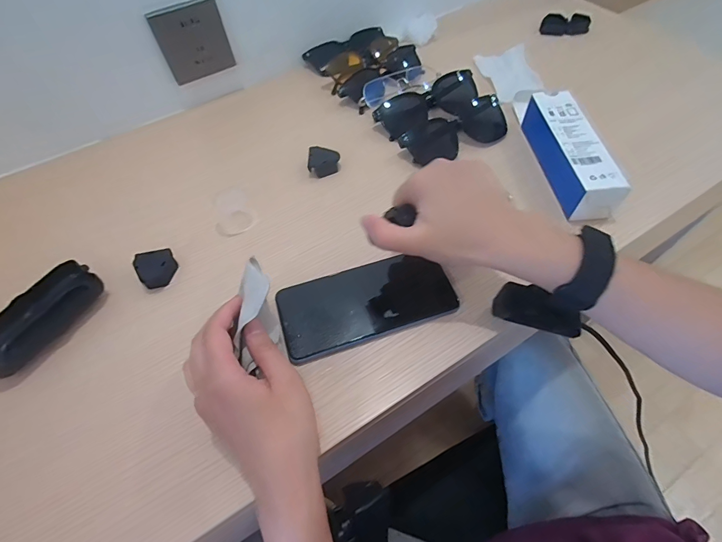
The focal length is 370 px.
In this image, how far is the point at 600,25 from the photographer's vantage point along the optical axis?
610 millimetres

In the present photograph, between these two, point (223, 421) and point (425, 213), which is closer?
point (223, 421)

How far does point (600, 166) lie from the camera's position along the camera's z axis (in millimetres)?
374

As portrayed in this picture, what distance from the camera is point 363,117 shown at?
504mm

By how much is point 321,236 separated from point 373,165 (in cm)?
11.7

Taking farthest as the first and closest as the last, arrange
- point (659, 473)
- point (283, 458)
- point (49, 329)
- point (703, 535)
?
point (659, 473), point (703, 535), point (49, 329), point (283, 458)

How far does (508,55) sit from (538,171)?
0.239 meters

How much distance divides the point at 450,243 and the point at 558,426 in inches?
15.29

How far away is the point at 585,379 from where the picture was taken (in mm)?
568

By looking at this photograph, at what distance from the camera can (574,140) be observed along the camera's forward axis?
1.300 ft

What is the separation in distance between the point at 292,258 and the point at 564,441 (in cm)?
43.9

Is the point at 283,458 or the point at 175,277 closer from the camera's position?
the point at 283,458

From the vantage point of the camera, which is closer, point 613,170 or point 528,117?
point 613,170

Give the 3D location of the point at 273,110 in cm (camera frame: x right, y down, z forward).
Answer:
(-13.8, -25.2, 58.7)

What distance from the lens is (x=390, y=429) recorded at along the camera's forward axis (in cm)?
38.5

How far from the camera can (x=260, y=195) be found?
436 millimetres

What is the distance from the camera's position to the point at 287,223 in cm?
41.2

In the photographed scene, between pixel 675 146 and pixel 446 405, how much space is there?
0.734 meters

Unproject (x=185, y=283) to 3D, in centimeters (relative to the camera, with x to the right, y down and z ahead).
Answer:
(-17.8, 1.3, 37.8)

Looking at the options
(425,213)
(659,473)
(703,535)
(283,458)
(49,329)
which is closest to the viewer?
(283,458)

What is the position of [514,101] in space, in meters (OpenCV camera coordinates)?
(0.204, -0.226, 0.495)

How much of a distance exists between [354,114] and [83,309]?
1.285 ft

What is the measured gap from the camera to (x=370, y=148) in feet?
1.525
